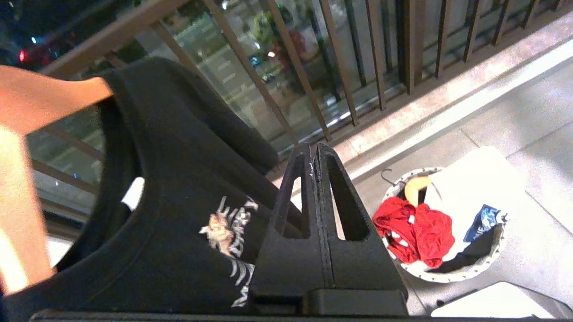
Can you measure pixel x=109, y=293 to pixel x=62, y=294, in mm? Approximately 33 mm.
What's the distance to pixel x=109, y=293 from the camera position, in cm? It's 22.8 cm away.
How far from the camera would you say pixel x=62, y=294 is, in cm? Its depth is about 20.2 cm.
